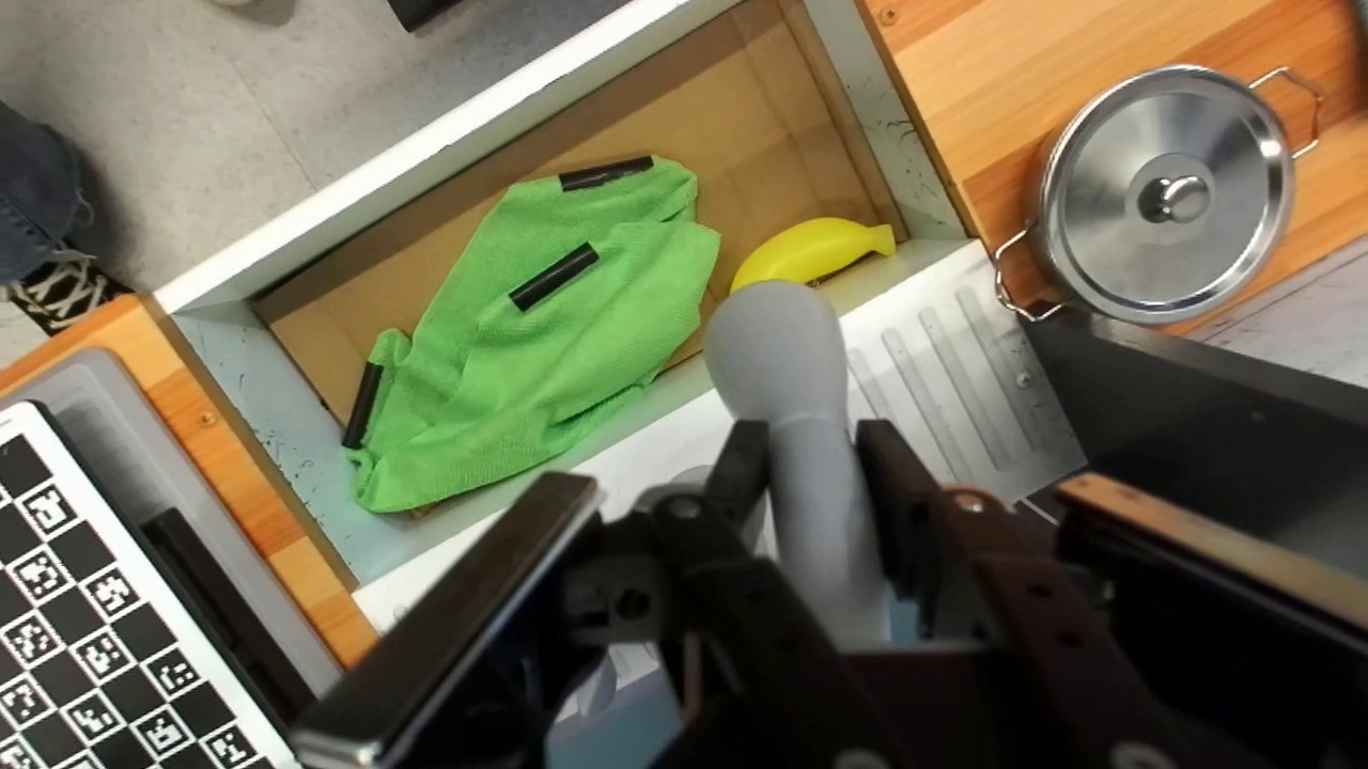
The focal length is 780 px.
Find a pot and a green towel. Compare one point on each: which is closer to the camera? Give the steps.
Pot: at (1156, 204), depth ≈ 30.3 cm
Green towel: at (506, 380), depth ≈ 42.0 cm
Depths: 30.3 < 42.0
Closer: pot
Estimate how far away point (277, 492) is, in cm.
35.7
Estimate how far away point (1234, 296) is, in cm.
34.6
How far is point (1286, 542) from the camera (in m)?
0.243
